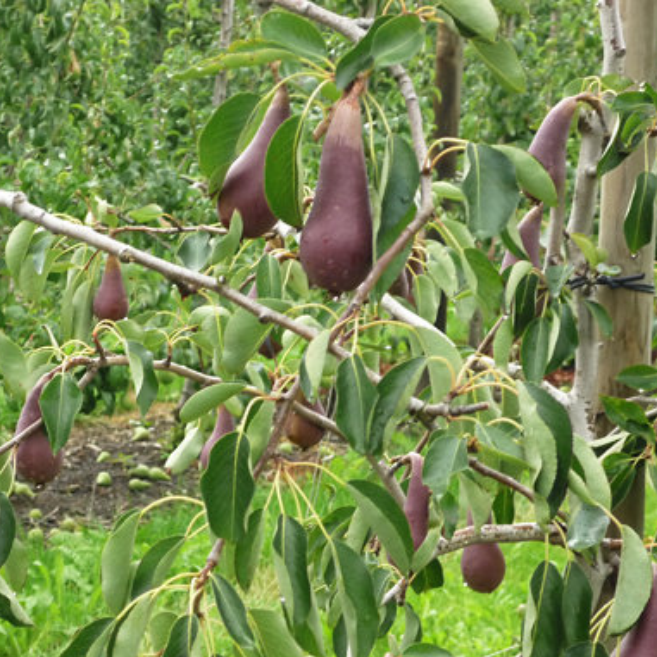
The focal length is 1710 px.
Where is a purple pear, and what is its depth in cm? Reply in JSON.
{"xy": [340, 207], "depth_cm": 99.7}
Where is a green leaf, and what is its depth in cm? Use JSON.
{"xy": [395, 207], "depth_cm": 99.3}
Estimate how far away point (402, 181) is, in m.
0.996
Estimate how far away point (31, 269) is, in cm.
134.5
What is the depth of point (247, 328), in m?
1.078
